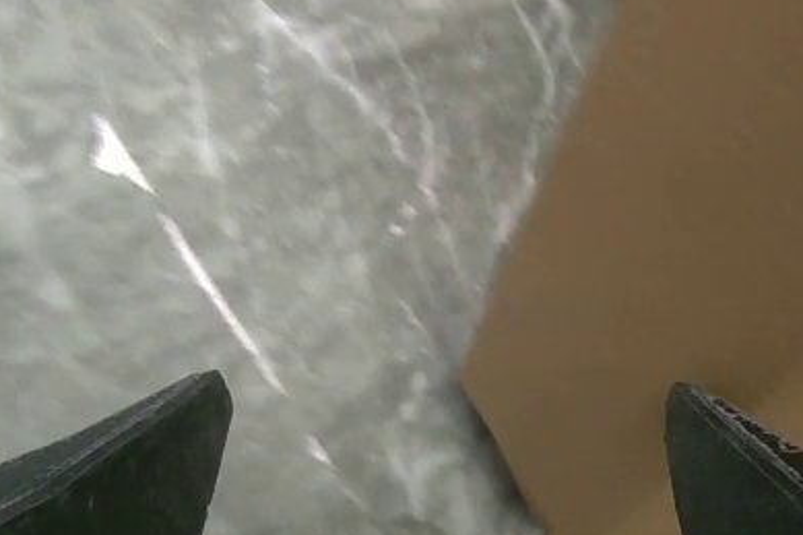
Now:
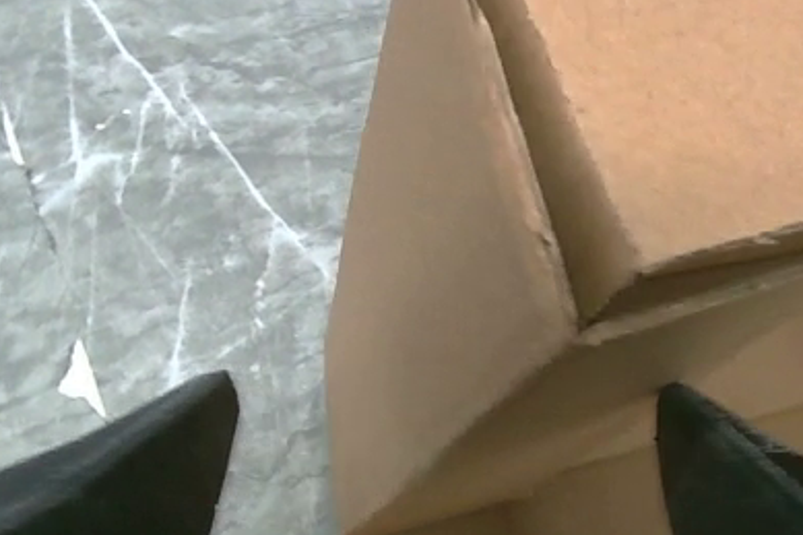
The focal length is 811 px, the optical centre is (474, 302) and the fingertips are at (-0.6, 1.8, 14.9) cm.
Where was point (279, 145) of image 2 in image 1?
out of view
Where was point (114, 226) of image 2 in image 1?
out of view
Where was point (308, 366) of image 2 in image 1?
[327, 148]
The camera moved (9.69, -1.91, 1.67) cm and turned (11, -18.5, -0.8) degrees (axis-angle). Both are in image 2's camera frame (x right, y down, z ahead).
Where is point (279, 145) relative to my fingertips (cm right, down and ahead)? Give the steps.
Same point in image 1: out of view, so can't triangulate
Depth: about 32.5 cm
Right of the camera = (x - centre x) * depth / focal length = (279 - 474) * 32.5 / 811 = -7.8 cm
Down from the camera = (y - centre y) * depth / focal length = (145 - 302) * 32.5 / 811 = -6.3 cm
Offset = (right, down, depth) - fingertips = (-7.8, -6.3, 32.5) - (-0.6, 1.8, 14.9) = (-7.2, -8.1, 17.6) cm
Between the fingers? no
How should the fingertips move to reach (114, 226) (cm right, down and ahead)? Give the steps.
Same point in image 1: out of view, so can't triangulate
Depth: about 28.3 cm
Right of the camera = (x - centre x) * depth / focal length = (114 - 474) * 28.3 / 811 = -12.6 cm
Down from the camera = (y - centre y) * depth / focal length = (226 - 302) * 28.3 / 811 = -2.7 cm
Offset = (right, down, depth) - fingertips = (-12.6, -2.7, 28.3) - (-0.6, 1.8, 14.9) = (-12.0, -4.5, 13.4) cm
Between the fingers? no
